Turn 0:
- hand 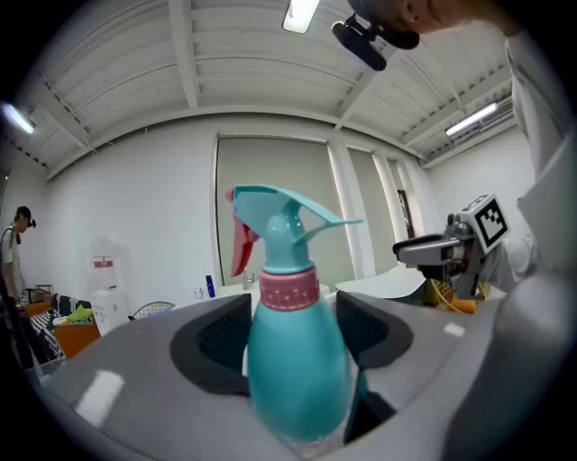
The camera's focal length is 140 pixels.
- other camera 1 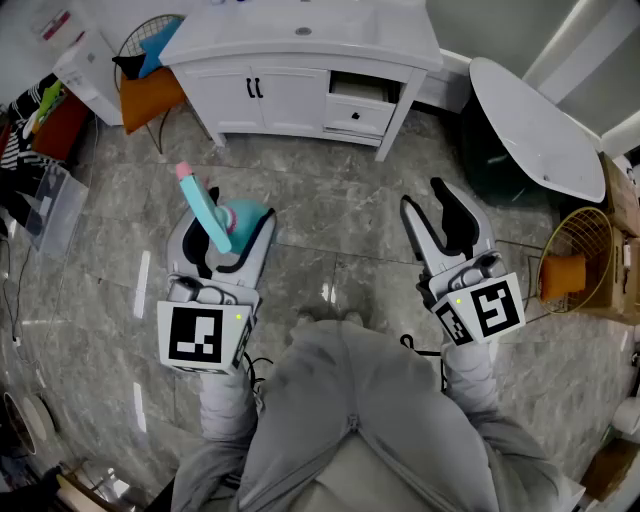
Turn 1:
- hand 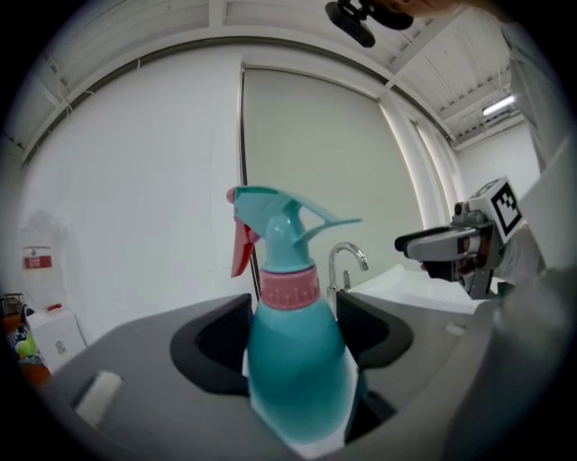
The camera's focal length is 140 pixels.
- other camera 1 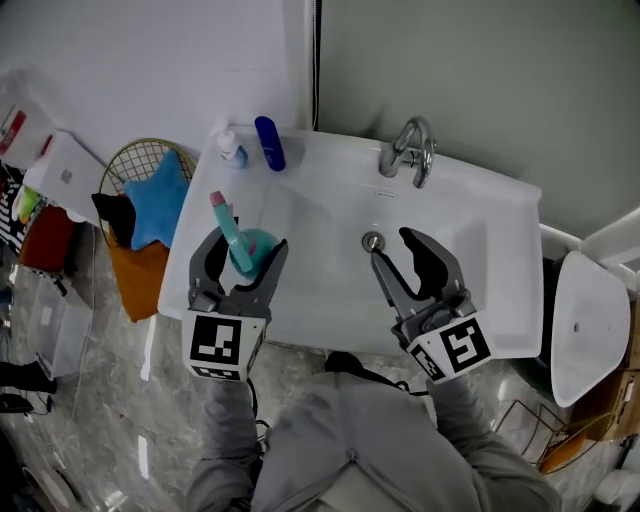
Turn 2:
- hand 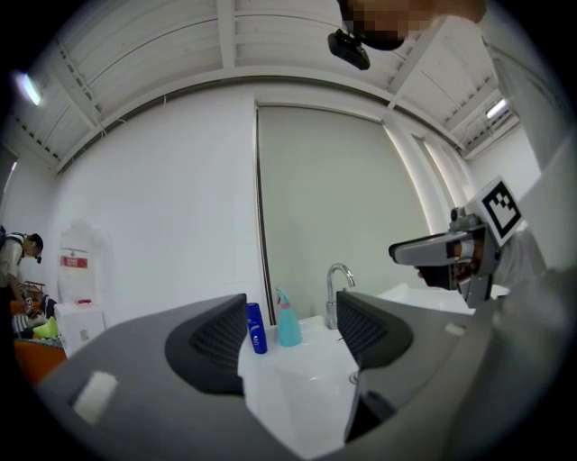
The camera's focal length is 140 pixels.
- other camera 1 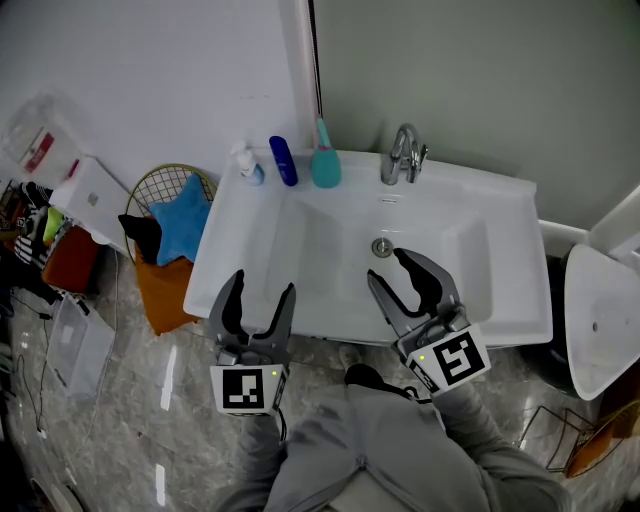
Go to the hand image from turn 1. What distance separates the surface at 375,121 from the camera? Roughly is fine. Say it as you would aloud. One hundred two centimetres
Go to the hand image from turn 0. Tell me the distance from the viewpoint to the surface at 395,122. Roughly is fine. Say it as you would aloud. One hundred sixty-eight centimetres
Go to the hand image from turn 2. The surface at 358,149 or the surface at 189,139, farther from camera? The surface at 358,149
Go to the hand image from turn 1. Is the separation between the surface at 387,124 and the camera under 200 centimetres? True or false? True
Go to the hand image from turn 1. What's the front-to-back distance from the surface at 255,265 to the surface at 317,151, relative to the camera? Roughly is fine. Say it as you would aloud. Nineteen centimetres
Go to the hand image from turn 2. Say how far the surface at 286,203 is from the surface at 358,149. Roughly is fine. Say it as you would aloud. Eighty-eight centimetres
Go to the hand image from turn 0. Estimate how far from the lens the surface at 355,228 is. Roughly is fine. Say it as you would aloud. One hundred fifty-six centimetres
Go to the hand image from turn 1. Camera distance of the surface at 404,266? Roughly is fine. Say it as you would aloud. Eighty-three centimetres
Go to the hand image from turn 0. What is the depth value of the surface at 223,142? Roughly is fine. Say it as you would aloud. One hundred forty-three centimetres
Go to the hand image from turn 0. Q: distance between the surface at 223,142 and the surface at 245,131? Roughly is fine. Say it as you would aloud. Thirty-one centimetres
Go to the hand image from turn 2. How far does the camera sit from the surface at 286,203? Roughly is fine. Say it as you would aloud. Eighty-one centimetres
